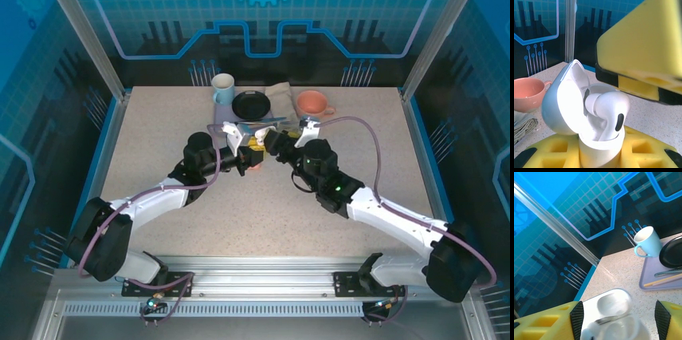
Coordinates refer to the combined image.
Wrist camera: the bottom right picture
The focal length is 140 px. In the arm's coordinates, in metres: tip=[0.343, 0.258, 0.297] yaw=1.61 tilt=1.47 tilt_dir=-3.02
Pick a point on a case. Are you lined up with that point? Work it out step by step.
Case: pixel (611, 304)
Going straight down, the gripper lands at: (631, 317)
Offset right in the picture ≈ -0.011 m
Offset up in the picture ≈ 0.010 m
Picture right, in the arm's axes = (cos(yaw), sin(yaw)) = (cos(1.61), sin(1.61)) = (-0.039, 0.999)
Picture up, in the arm's axes = (-sin(yaw), cos(yaw)) = (-0.999, -0.039)
Move = offset right * picture right + offset up * picture up = -0.011 * (-0.039, 0.999) + 0.010 * (-0.999, -0.039) = (-0.010, -0.011) m
Target = tip + move = (0.343, 0.258) + (-0.010, -0.011) = (0.333, 0.247) m
Length of the move = sqrt((-0.010)^2 + (-0.011)^2) = 0.015 m
Lined up (within 0.02 m)? 0.015 < 0.02, so yes
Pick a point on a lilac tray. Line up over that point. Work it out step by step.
Lilac tray: pixel (679, 281)
Going straight down, the gripper lands at: (631, 317)
Offset right in the picture ≈ 0.020 m
Offset up in the picture ≈ 0.238 m
Picture right, in the arm's axes = (cos(yaw), sin(yaw)) = (cos(1.61), sin(1.61)) = (-0.039, 0.999)
Picture up, in the arm's axes = (-sin(yaw), cos(yaw)) = (-0.999, -0.039)
Move = offset right * picture right + offset up * picture up = 0.020 * (-0.039, 0.999) + 0.238 * (-0.999, -0.039) = (-0.239, 0.011) m
Target = tip + move = (0.343, 0.258) + (-0.239, 0.011) = (0.104, 0.269) m
Length of the move = sqrt((-0.239)^2 + 0.011^2) = 0.239 m
Lined up to begin with (within 0.02 m)? 0.239 >= 0.02, so no
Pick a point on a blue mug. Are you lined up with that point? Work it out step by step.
Blue mug: pixel (647, 243)
Going straight down, the gripper lands at: (631, 317)
Offset right in the picture ≈ -0.009 m (measured parallel to the ground, though from here the point appears right of the landing spot)
Offset up in the picture ≈ 0.378 m
Picture right, in the arm's axes = (cos(yaw), sin(yaw)) = (cos(1.61), sin(1.61)) = (-0.039, 0.999)
Picture up, in the arm's axes = (-sin(yaw), cos(yaw)) = (-0.999, -0.039)
Move = offset right * picture right + offset up * picture up = -0.009 * (-0.039, 0.999) + 0.378 * (-0.999, -0.039) = (-0.377, -0.024) m
Target = tip + move = (0.343, 0.258) + (-0.377, -0.024) = (-0.034, 0.234) m
Length of the move = sqrt((-0.377)^2 + (-0.024)^2) = 0.378 m
Lined up (within 0.02 m)? 0.378 >= 0.02, so no
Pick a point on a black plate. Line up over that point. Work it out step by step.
Black plate: pixel (681, 250)
Going straight down, the gripper lands at: (631, 317)
Offset right in the picture ≈ 0.073 m
Offset up in the picture ≈ 0.341 m
Picture right, in the arm's axes = (cos(yaw), sin(yaw)) = (cos(1.61), sin(1.61)) = (-0.039, 0.999)
Picture up, in the arm's axes = (-sin(yaw), cos(yaw)) = (-0.999, -0.039)
Move = offset right * picture right + offset up * picture up = 0.073 * (-0.039, 0.999) + 0.341 * (-0.999, -0.039) = (-0.344, 0.060) m
Target = tip + move = (0.343, 0.258) + (-0.344, 0.060) = (-0.001, 0.318) m
Length of the move = sqrt((-0.344)^2 + 0.060^2) = 0.349 m
Lined up to begin with (within 0.02 m)? 0.349 >= 0.02, so no
